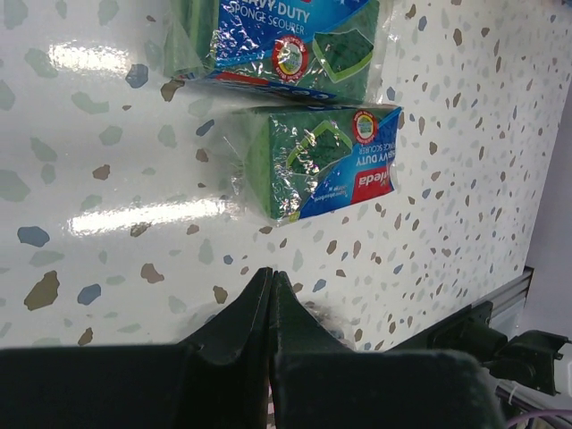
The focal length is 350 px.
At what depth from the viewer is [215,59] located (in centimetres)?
17.7

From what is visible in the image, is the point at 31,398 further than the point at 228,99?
No

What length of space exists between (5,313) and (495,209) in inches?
25.09

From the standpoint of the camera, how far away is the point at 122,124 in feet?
0.706

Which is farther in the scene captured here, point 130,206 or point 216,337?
point 130,206

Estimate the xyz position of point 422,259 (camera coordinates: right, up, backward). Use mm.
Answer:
(178, -58, -475)

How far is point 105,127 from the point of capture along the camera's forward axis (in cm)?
21.0

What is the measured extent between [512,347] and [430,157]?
0.324 metres

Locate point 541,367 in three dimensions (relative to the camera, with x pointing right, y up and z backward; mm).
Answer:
(347, -209, -480)

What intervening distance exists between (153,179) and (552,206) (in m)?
0.781

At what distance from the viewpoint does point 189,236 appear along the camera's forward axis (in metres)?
0.261

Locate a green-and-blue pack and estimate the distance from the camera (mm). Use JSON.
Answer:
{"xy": [317, 161], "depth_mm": 230}

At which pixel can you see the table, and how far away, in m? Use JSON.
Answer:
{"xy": [99, 179], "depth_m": 0.215}

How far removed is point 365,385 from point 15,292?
0.244 m

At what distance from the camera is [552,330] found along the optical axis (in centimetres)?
74.7

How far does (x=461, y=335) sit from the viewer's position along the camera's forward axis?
57.5 cm

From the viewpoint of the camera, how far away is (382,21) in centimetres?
24.4

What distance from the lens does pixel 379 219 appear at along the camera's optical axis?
395 millimetres

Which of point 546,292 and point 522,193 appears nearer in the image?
point 522,193
